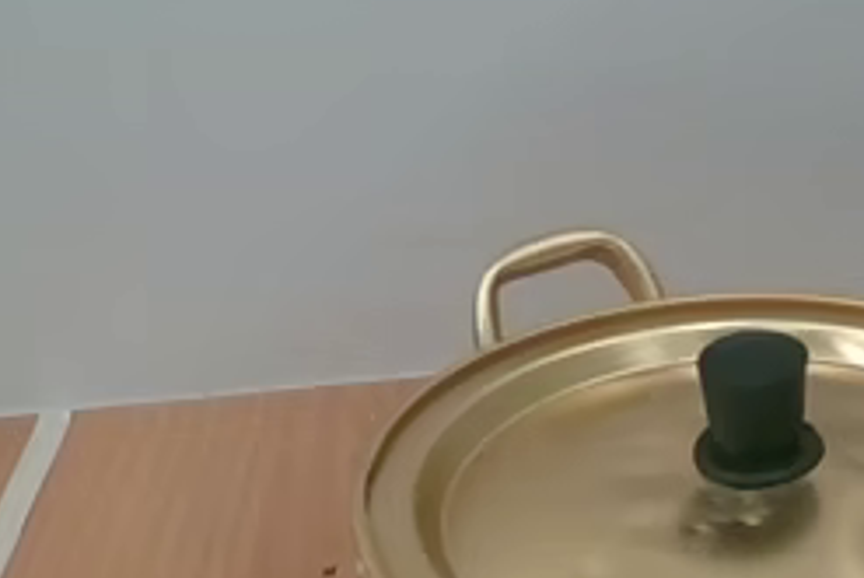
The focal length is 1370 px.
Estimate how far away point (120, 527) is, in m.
0.422
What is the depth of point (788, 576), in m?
0.259
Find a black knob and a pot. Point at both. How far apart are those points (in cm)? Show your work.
Black knob: at (760, 443), depth ~ 28.0 cm
Pot: at (816, 555), depth ~ 26.3 cm
Gap in the image plane ~ 2.3 cm
Depth gap = 28.0 - 26.3 = 1.7 cm
Straight-line distance = sqrt(gap in the image plane**2 + depth gap**2) = sqrt(2.3**2 + 1.7**2) = 2.9 cm
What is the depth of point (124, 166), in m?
0.446
